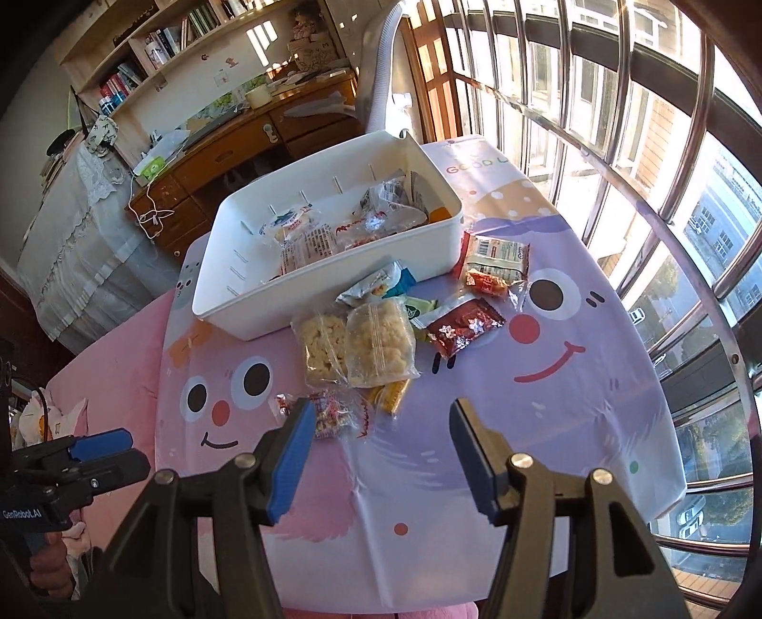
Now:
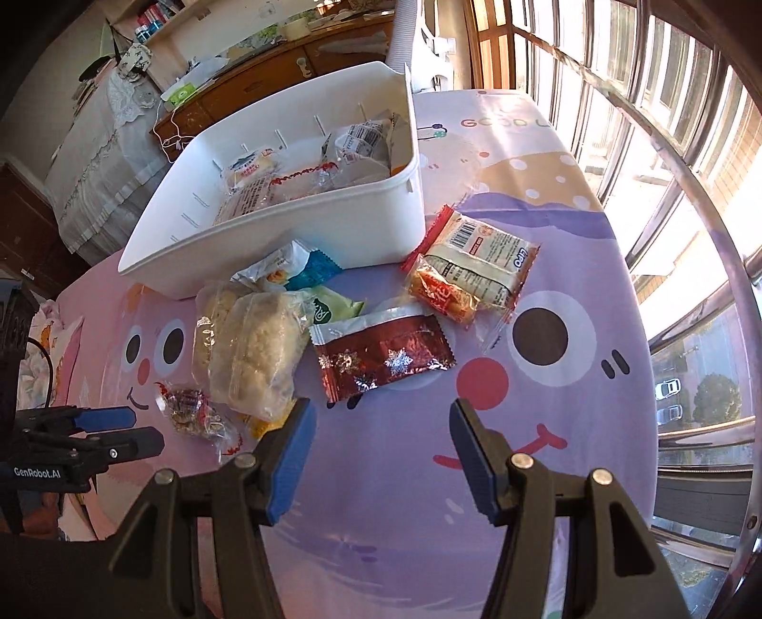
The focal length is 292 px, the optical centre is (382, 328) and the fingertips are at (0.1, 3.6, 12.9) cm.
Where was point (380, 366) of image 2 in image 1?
[467, 330]
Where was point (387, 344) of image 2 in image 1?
[466, 317]
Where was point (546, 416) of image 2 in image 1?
[567, 337]
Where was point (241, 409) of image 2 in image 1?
[384, 382]
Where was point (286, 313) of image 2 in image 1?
[399, 310]
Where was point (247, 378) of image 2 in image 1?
[389, 355]
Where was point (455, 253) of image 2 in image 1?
[483, 259]
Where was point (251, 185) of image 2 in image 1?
[311, 234]
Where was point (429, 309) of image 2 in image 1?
[479, 294]
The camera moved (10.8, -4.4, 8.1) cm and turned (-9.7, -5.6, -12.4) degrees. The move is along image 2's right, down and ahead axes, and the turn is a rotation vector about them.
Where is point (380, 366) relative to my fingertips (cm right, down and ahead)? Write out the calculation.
In image 1: (467, 330)
Lens distortion: small
Corrected for the turn = (467, 330) rotated by (9.7, 5.6, 12.4) degrees = (503, 302)
Shift in x = 503 - 380 = 123 px
Pixels from centre = 503 - 382 = 121 px
Depth = (focal length × move right - pixels from centre × move ahead) / shift = (292 × 10.8 - 121 × 8.1) / 123 = (3153.6 - 980.1) / 123 = 2173.5 / 123 = 17.7 cm
Right of the camera = (x - centre x) × depth / focal length = (380 - 382) × 17.7 / 292 = -0.1 cm
Down from the camera = (y - centre y) × depth / focal length = (366 - 328) × 17.7 / 292 = 2.3 cm
Offset = (right, down, depth) - fingertips = (-0.1, 2.3, 17.7) - (0.1, 3.6, 12.9) = (-0.2, -1.3, 4.8) cm
Between the fingers? no
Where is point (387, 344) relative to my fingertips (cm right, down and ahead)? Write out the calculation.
In image 1: (466, 317)
Lens distortion: small
Corrected for the turn = (466, 317) rotated by (9.7, 5.6, 12.4) degrees = (505, 288)
Shift in x = 505 - 387 = 118 px
Pixels from centre = 505 - 382 = 123 px
Depth = (focal length × move right - pixels from centre × move ahead) / shift = (292 × 10.8 - 123 × 8.1) / 118 = (3153.6 - 996.3) / 118 = 2157.3 / 118 = 18.3 cm
Right of the camera = (x - centre x) × depth / focal length = (387 - 382) × 18.3 / 292 = 0.3 cm
Down from the camera = (y - centre y) × depth / focal length = (344 - 328) × 18.3 / 292 = 1.0 cm
Offset = (right, down, depth) - fingertips = (0.3, 1.0, 18.3) - (0.1, 3.6, 12.9) = (0.2, -2.6, 5.4) cm
Between the fingers? no
